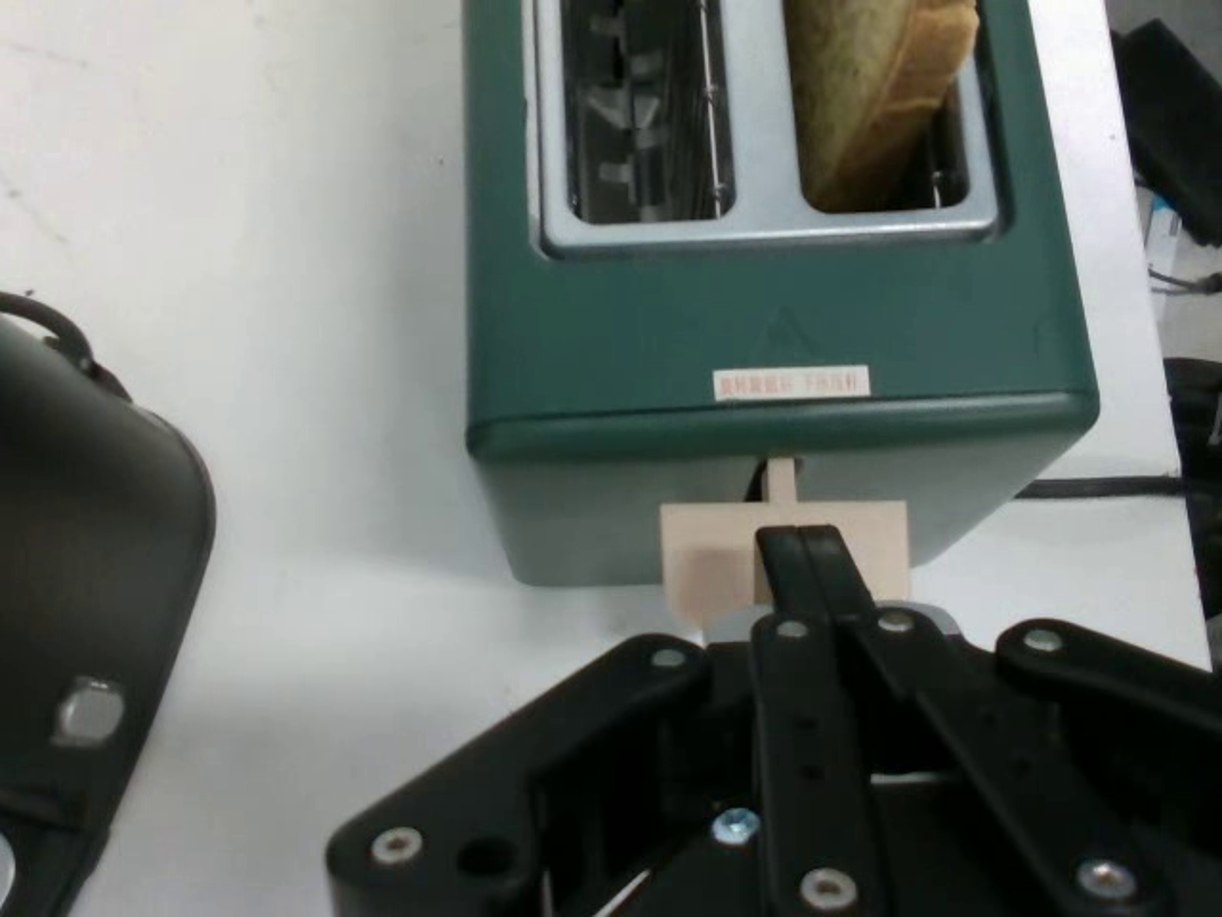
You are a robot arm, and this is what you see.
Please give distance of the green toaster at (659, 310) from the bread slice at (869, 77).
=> 7.3 cm
